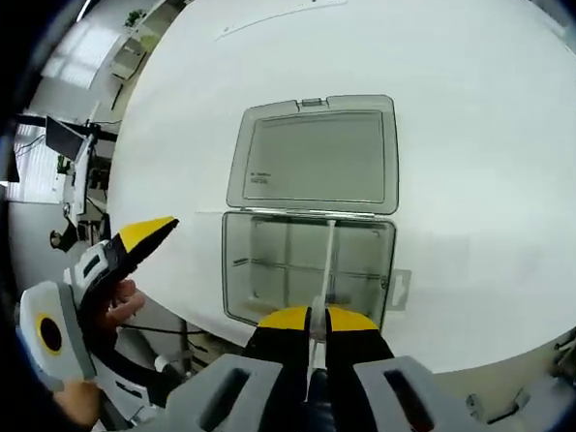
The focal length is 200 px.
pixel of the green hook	Not in view
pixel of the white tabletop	x=469, y=126
